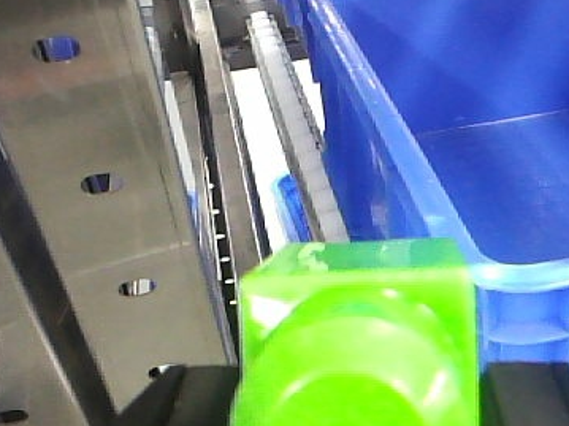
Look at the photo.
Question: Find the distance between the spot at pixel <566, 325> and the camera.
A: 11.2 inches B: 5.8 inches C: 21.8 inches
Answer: A

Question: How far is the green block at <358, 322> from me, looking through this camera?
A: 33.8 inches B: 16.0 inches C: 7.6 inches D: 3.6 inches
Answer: D

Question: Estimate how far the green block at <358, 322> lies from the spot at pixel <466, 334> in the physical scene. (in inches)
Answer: 0.6 inches

